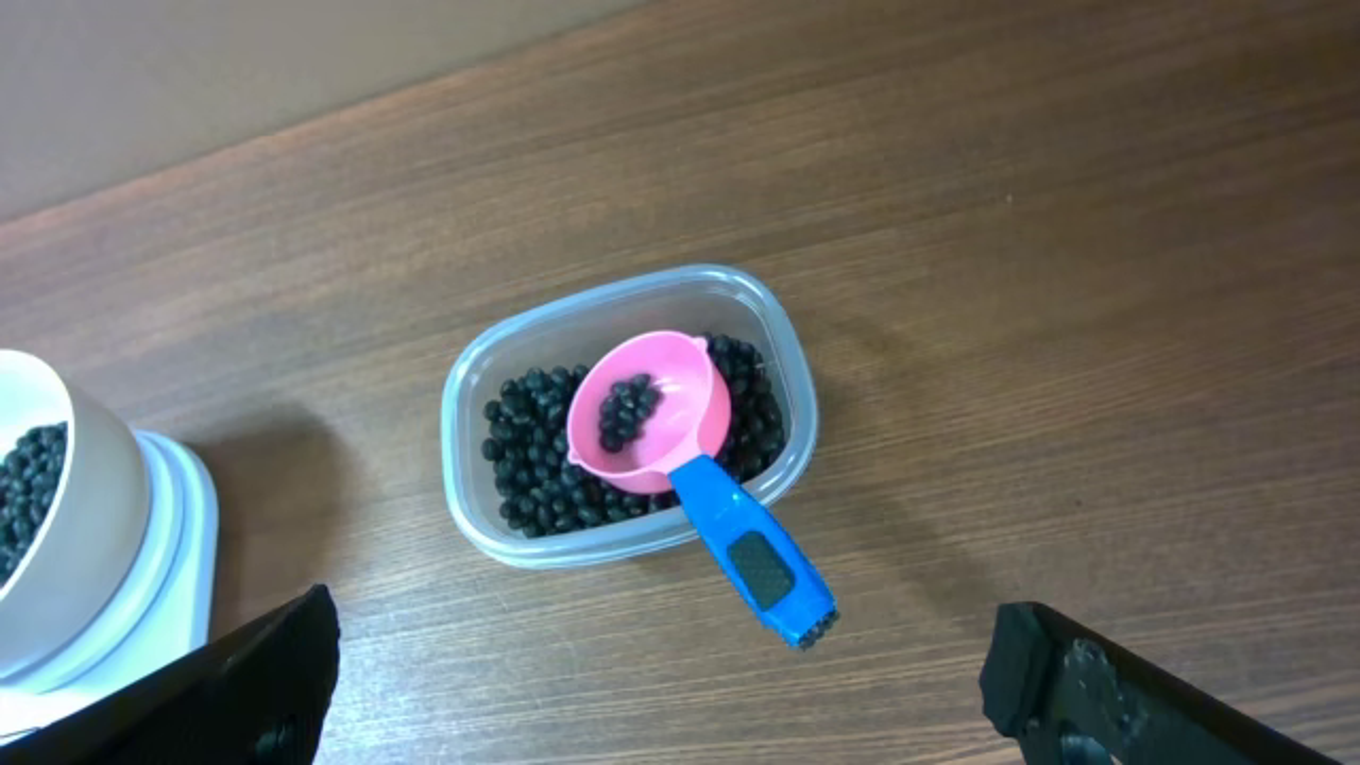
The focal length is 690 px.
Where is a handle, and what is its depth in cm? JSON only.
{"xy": [776, 581], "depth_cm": 22.7}
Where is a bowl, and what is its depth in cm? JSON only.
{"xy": [64, 583], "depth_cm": 30.7}
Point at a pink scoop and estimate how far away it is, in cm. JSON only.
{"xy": [668, 353], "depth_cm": 32.3}
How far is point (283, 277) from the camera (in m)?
0.471
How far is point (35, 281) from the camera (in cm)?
52.5
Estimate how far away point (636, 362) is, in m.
0.331
